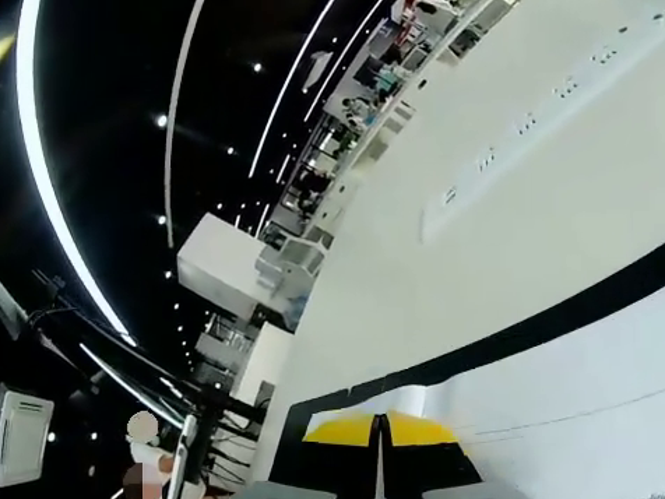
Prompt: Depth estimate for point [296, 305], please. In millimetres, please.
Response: 4111 millimetres

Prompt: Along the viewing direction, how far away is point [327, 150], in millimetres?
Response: 5381 millimetres

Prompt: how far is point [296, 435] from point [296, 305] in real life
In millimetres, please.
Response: 3934 millimetres

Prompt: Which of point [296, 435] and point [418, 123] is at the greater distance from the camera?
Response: point [418, 123]

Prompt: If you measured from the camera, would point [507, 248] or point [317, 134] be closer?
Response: point [507, 248]

